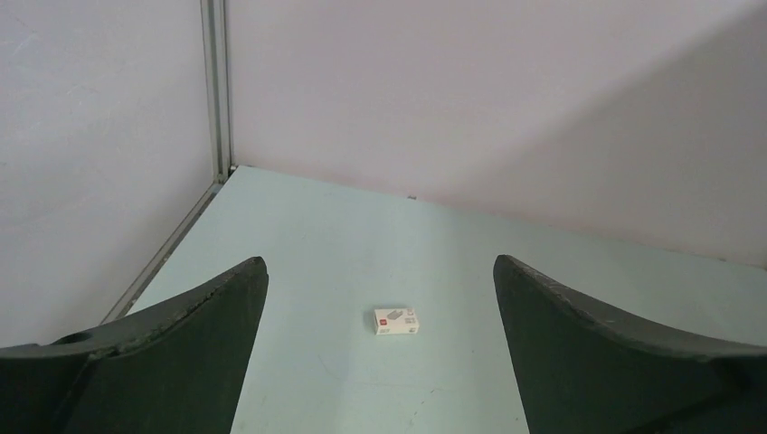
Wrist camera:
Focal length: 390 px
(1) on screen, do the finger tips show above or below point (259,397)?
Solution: In the image, the finger tips are above point (259,397).
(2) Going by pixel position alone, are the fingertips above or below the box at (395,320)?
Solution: In the image, the fingertips are above the box at (395,320).
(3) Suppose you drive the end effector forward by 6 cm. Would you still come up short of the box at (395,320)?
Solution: yes
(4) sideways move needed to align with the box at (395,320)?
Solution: That's 1.5 cm right.
